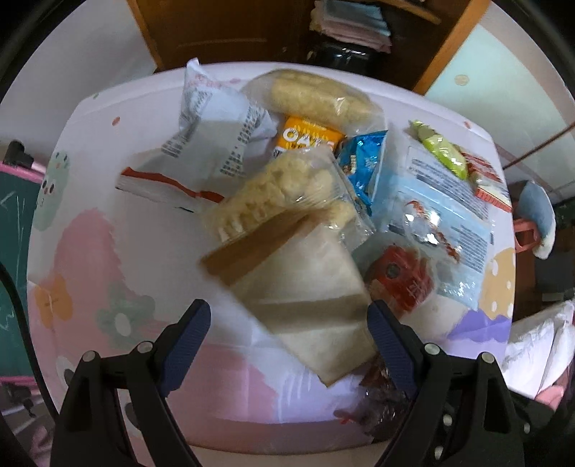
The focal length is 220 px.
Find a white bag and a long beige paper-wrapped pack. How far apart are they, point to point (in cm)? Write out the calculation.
White bag: pixel (216, 137), depth ≈ 10.1 cm
Long beige paper-wrapped pack: pixel (306, 295), depth ≈ 10.4 cm
Offset in the image plane ≈ 9.2 cm
Depth offset = 10.4 - 10.1 = 0.3 cm
Distance = √(offset in the image plane² + depth offset²) = √(9.2² + 0.3²) = 9.2 cm
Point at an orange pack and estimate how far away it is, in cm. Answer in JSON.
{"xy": [306, 138], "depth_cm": 15.0}
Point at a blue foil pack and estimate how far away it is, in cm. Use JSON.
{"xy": [359, 162], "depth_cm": 13.5}
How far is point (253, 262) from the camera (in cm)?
9.6
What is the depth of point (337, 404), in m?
0.14
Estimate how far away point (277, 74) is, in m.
0.15
